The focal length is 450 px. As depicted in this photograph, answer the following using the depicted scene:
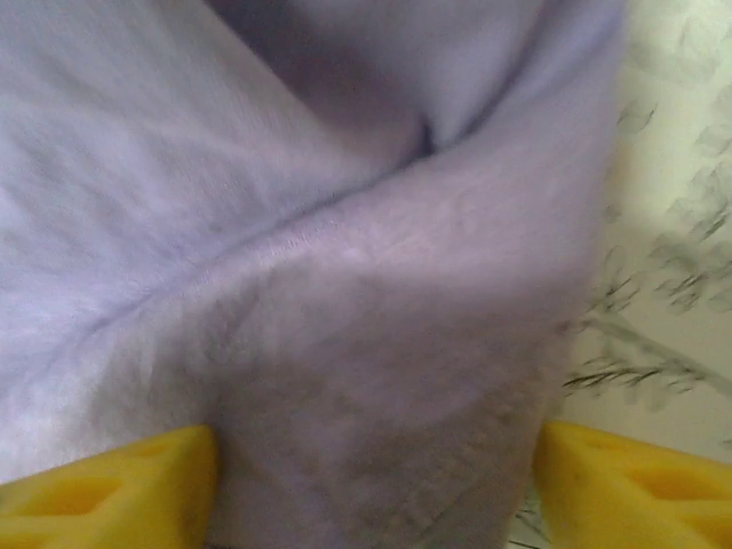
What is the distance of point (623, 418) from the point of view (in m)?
0.095

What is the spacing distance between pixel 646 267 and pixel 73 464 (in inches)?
4.53

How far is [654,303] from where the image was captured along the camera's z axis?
94 millimetres

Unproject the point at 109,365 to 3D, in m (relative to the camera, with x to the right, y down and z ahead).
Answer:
(-0.057, 0.020, 0.096)

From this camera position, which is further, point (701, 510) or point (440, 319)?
point (440, 319)

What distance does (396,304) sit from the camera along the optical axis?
90 mm

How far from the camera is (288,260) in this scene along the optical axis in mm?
92

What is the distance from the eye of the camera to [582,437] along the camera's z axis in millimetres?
81

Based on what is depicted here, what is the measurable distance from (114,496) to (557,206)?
0.093 meters

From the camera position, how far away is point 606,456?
0.240 feet

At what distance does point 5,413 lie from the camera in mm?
104

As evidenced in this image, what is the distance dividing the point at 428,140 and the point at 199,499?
8.6cm

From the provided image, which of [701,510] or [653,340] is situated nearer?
[701,510]

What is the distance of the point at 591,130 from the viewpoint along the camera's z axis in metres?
0.092

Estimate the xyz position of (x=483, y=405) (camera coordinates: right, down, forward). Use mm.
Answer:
(24, 27, 93)

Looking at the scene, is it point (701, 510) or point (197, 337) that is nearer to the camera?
point (701, 510)

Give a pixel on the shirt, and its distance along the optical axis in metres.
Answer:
[343,286], 0.092 metres

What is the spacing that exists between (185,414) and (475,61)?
3.81 inches
